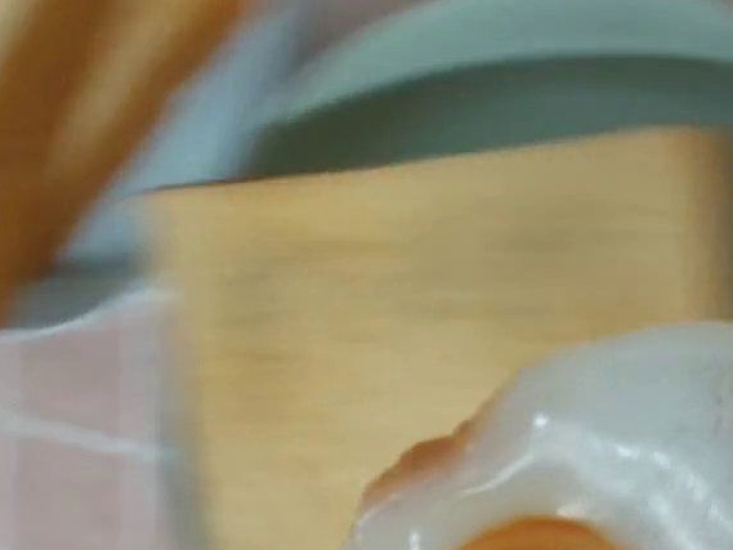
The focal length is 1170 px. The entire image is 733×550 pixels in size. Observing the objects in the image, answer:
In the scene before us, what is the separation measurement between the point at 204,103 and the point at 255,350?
75 mm

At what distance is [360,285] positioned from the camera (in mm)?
218

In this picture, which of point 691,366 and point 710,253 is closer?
point 691,366

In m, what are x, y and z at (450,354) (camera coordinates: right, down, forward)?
(0.015, 0.014, 0.209)

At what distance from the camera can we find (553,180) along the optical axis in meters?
0.202

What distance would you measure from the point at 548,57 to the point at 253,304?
0.073 meters

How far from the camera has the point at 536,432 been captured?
0.421 feet

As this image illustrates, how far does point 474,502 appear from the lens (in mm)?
132

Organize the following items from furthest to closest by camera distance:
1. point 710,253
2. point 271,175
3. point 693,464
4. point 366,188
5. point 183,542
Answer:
point 183,542
point 271,175
point 366,188
point 710,253
point 693,464

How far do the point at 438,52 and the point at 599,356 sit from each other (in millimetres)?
115

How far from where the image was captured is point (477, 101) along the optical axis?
232 mm

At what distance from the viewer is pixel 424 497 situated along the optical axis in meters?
0.134

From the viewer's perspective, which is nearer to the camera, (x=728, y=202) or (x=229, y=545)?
(x=728, y=202)

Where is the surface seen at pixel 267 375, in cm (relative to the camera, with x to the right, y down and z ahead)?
(-1.9, 1.9, 22.5)

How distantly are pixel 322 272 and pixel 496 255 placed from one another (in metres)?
0.035

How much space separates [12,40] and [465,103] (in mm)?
91

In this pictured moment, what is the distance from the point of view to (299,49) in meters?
0.262

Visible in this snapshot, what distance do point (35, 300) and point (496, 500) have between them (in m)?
0.195

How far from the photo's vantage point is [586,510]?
126 mm

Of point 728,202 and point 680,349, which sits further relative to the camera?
point 728,202

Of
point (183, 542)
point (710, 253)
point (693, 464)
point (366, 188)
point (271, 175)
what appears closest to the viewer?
point (693, 464)

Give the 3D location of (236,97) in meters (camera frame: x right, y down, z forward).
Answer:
(-0.028, -0.038, 0.258)

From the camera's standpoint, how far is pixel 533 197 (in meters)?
0.204
